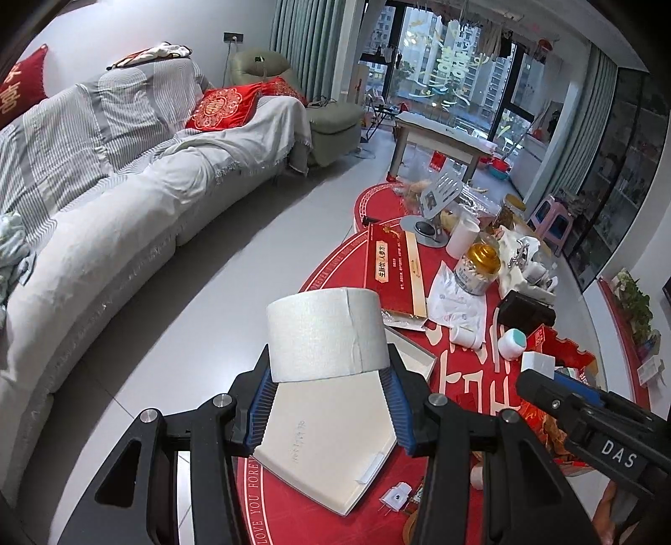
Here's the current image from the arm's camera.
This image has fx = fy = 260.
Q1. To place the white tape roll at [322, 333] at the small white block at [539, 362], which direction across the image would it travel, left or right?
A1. right

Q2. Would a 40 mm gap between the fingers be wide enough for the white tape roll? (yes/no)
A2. yes

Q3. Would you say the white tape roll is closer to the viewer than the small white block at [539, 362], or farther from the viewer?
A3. closer

